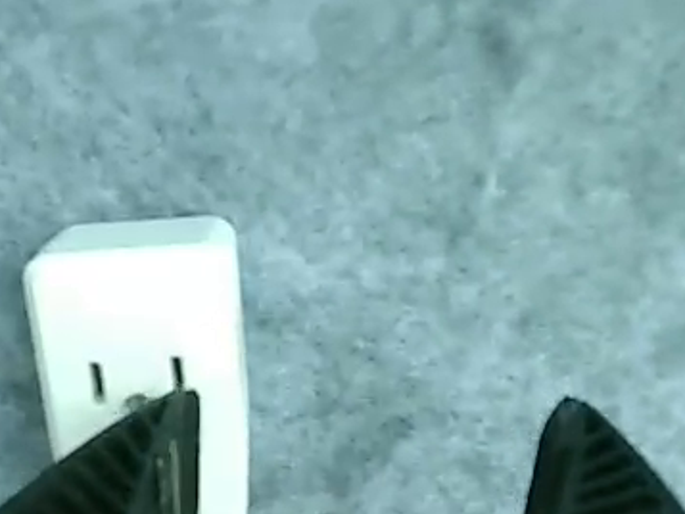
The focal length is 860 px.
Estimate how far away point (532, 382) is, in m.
0.149
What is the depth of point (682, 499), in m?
0.157
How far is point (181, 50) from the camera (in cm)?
12.9
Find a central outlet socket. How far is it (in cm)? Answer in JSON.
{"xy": [137, 348], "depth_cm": 12.9}
